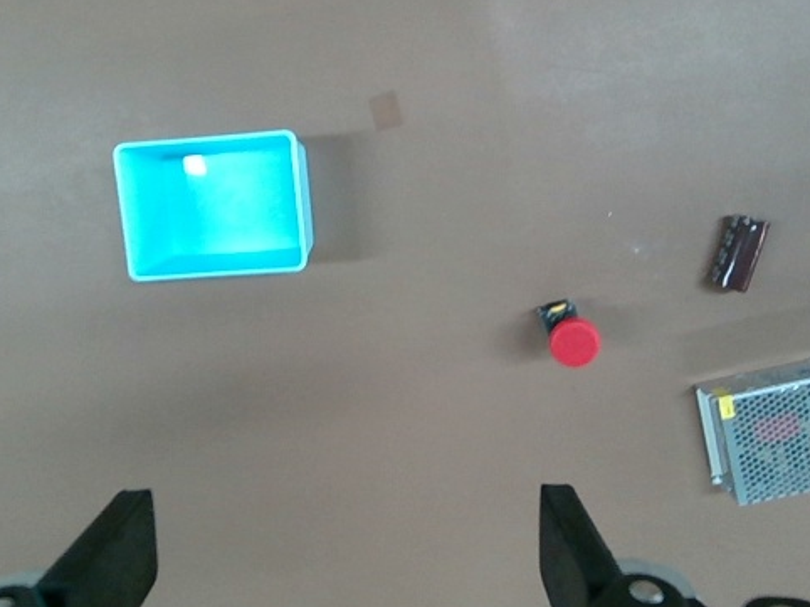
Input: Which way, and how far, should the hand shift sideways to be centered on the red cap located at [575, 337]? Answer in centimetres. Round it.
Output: 15 centimeters to the right, roughly.
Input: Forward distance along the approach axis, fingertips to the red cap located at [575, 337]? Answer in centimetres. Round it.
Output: That'd be 33 centimeters.
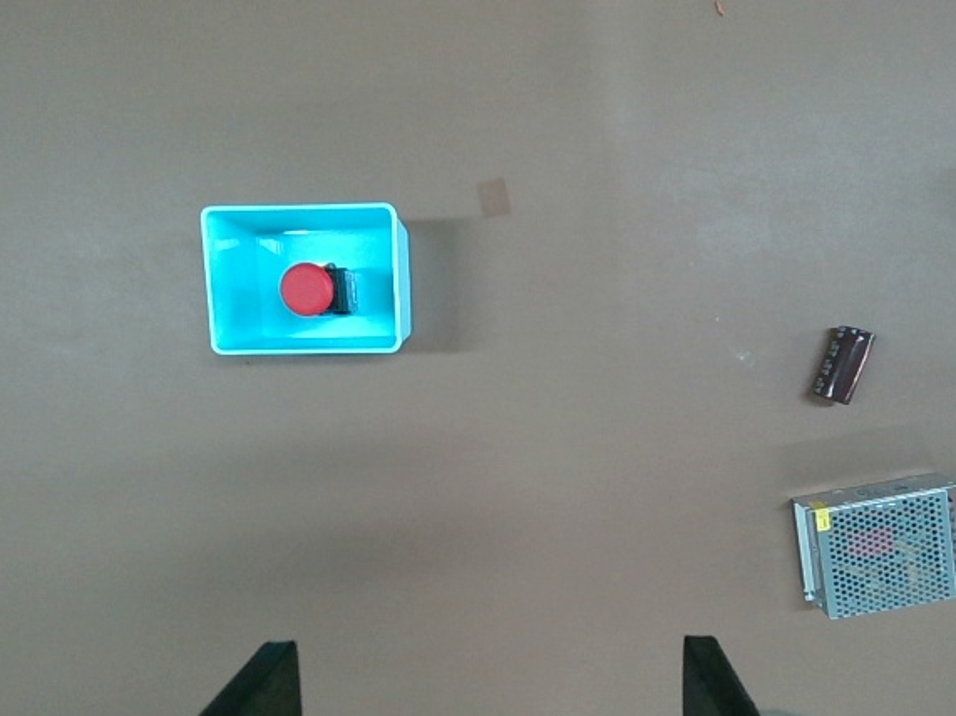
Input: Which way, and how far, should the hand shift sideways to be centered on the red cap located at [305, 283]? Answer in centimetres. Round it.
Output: 16 centimeters to the left, roughly.
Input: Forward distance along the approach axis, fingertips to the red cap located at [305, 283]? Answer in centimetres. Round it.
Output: That'd be 32 centimeters.
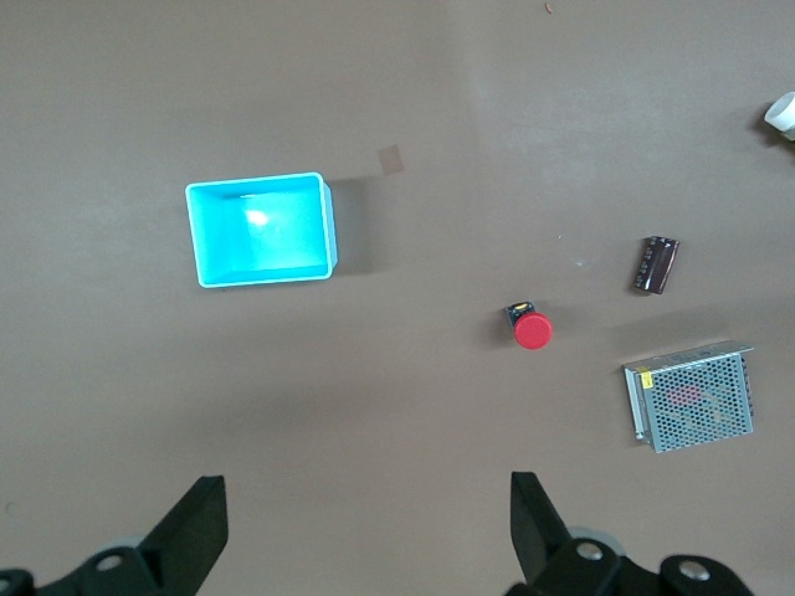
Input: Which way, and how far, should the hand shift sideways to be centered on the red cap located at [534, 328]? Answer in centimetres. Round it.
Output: 15 centimeters to the right, roughly.
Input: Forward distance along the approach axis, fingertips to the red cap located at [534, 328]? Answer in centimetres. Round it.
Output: That'd be 33 centimeters.
